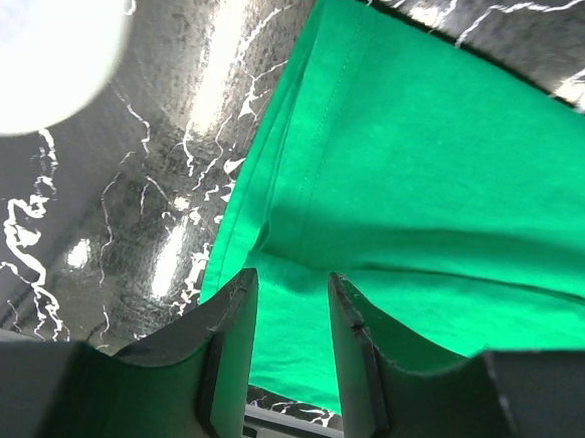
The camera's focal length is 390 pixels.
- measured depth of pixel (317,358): 0.311 meters.
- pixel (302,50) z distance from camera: 0.164 meters.
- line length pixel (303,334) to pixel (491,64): 0.215 meters.
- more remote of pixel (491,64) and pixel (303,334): Pixel (303,334).
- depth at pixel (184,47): 0.172 meters.
